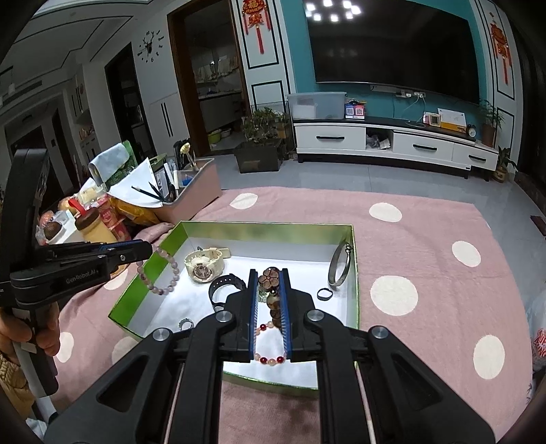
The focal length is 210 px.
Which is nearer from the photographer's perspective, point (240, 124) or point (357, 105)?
point (357, 105)

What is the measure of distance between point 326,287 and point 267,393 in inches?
6.33

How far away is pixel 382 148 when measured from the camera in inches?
59.34

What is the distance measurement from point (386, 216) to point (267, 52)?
78.14 inches

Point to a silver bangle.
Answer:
(339, 266)

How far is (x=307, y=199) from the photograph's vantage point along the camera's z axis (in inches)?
18.34

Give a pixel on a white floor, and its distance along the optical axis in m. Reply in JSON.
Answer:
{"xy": [307, 274], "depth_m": 0.298}

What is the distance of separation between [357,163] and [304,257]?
162.3 cm

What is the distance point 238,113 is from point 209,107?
2.726 feet

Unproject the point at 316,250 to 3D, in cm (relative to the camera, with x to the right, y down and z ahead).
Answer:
(6.8, 4.2, 30.1)

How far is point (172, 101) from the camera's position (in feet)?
7.082

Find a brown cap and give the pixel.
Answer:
(87,218)

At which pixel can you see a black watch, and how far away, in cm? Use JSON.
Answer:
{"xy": [225, 287], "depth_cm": 30.1}

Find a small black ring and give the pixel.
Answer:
[324,294]

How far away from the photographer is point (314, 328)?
0.071m

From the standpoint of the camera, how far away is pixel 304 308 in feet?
0.271

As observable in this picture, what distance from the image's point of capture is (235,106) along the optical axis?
3372mm

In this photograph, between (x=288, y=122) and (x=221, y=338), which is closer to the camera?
(x=221, y=338)

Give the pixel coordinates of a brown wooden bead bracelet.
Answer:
(271, 277)

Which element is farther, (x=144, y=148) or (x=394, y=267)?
(x=144, y=148)

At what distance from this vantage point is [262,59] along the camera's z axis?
158.0cm

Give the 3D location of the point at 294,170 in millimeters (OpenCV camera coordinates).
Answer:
(204, -427, 1720)

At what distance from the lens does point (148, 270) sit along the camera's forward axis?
0.263 metres
